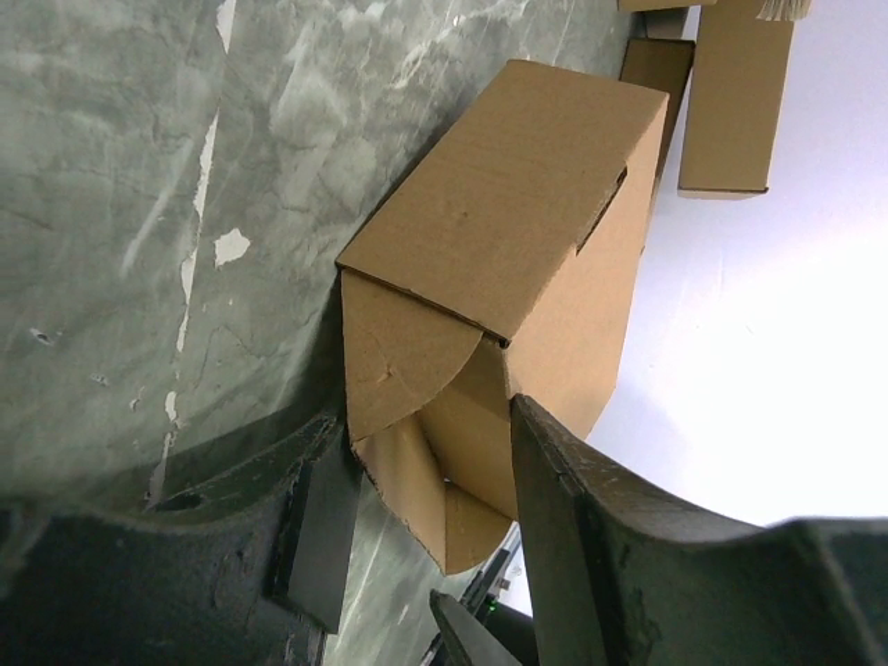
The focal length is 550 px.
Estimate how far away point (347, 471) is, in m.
0.131
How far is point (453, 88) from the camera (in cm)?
17.0
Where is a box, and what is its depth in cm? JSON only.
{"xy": [489, 278], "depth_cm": 12.6}
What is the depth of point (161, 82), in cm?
8.0
